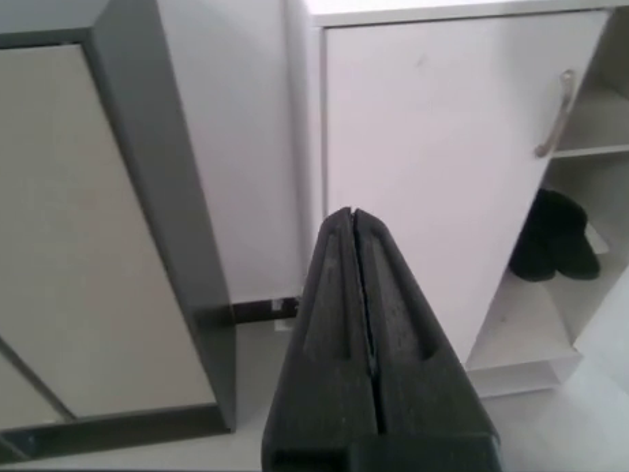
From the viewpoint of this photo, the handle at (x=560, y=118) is 45.8 cm away.
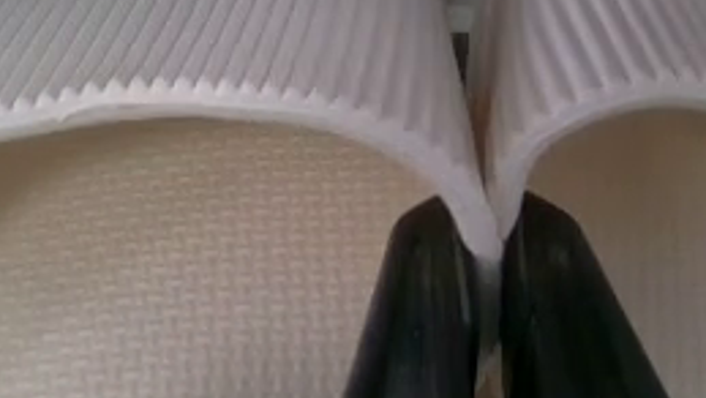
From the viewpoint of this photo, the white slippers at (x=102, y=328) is 20.2 cm away.
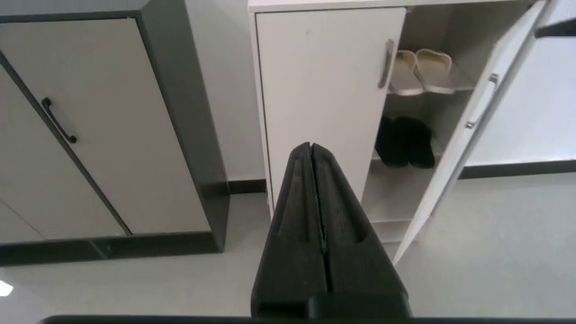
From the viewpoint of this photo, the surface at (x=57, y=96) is 59.0 cm away.
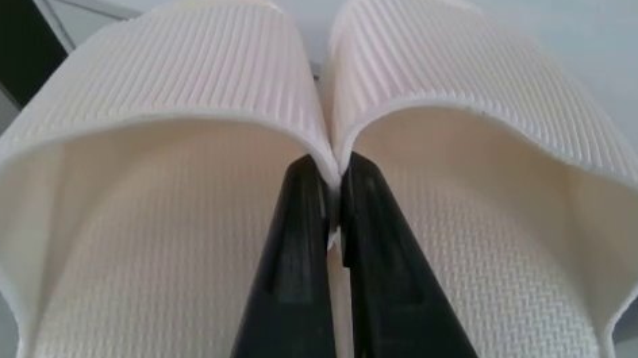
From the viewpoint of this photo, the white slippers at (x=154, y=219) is 20.3 cm away.
